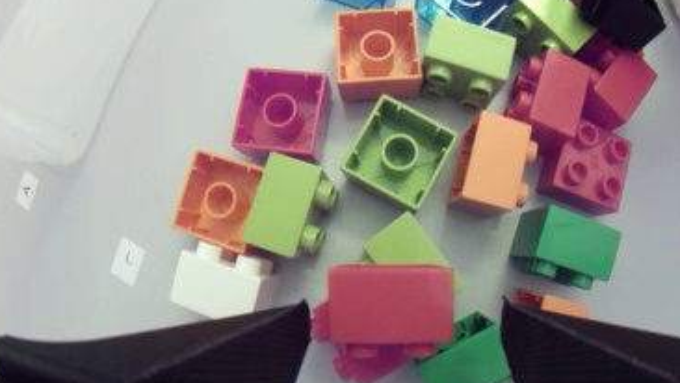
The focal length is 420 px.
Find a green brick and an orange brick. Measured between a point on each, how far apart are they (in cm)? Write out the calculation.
Green brick: at (296, 190), depth ≈ 13.5 cm
Orange brick: at (498, 149), depth ≈ 14.1 cm
Difference in the image plane ≈ 6.9 cm
Depth difference = 14.1 - 13.5 = 0.6 cm
Straight-line distance = sqrt(difference in the image plane^2 + depth difference^2) = sqrt(6.9^2 + 0.6^2) = 6.9 cm
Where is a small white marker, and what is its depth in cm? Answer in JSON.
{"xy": [130, 253], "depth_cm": 15.9}
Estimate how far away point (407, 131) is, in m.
0.160
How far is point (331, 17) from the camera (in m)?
0.176
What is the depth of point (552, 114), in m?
0.144
